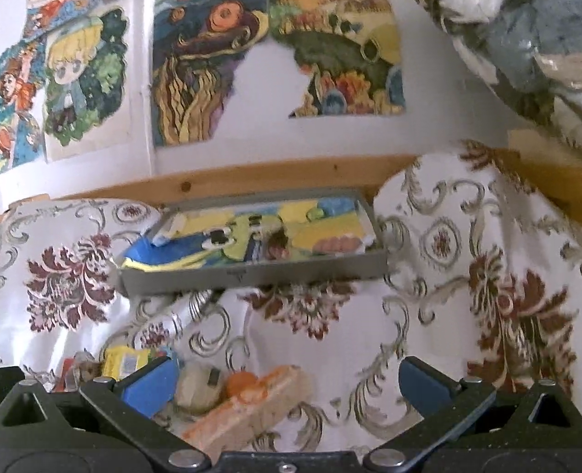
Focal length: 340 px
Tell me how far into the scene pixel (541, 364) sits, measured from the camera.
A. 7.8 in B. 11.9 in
A.
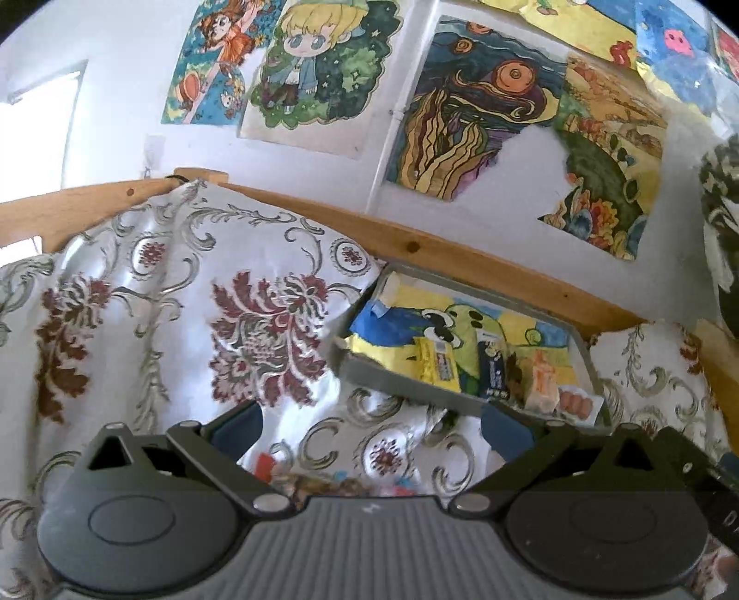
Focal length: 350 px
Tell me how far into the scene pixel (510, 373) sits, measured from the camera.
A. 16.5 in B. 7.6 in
A.
